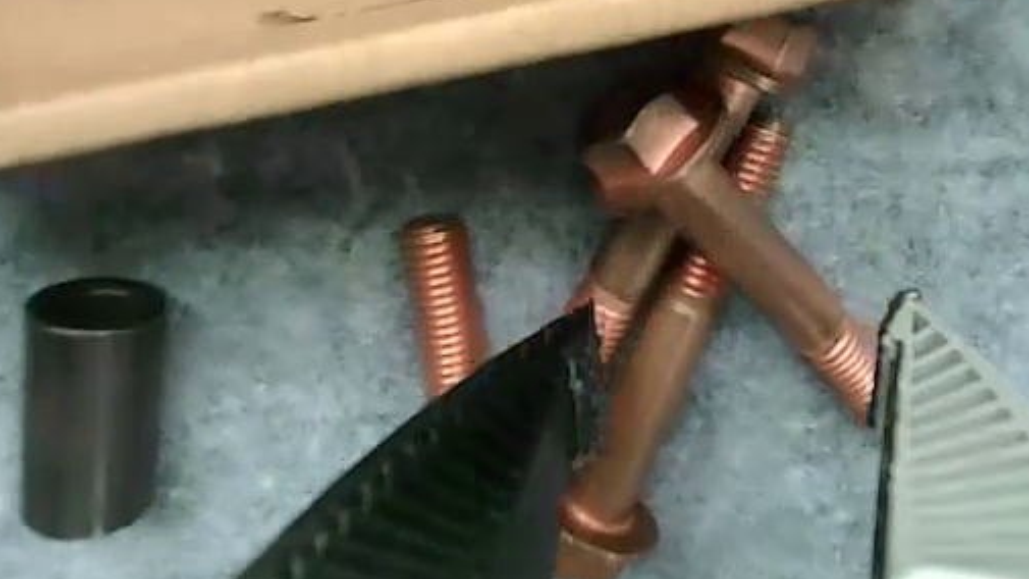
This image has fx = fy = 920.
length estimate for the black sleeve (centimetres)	3.7
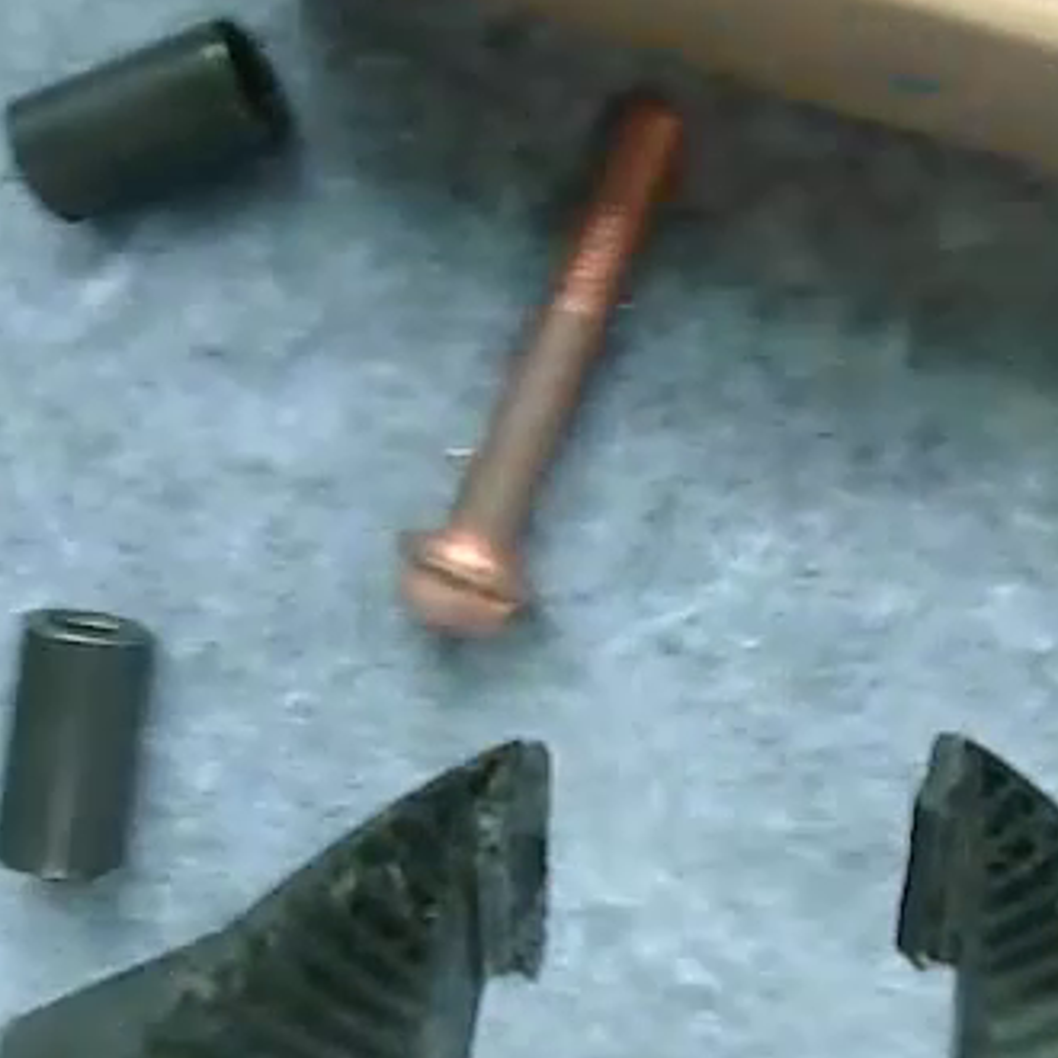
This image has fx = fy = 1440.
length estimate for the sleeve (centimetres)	3.6
